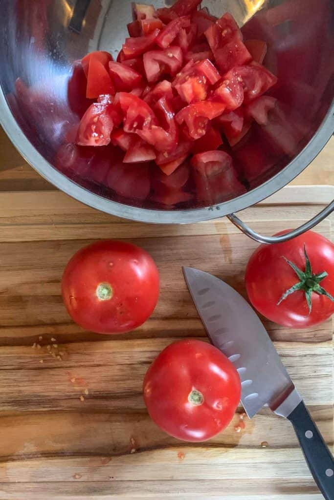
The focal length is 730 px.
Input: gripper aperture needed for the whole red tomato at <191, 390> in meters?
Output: 0.077 meters
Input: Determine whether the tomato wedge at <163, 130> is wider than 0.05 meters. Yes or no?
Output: no
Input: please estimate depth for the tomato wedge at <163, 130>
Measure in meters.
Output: 0.547 meters
